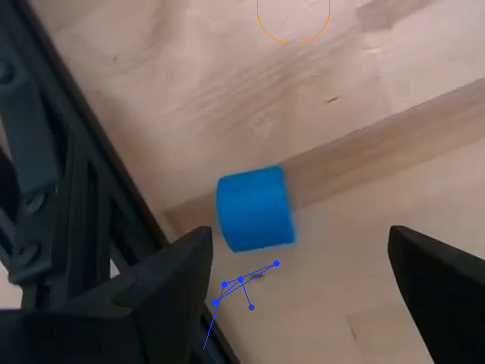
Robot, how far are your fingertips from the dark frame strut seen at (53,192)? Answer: 9.2 centimetres
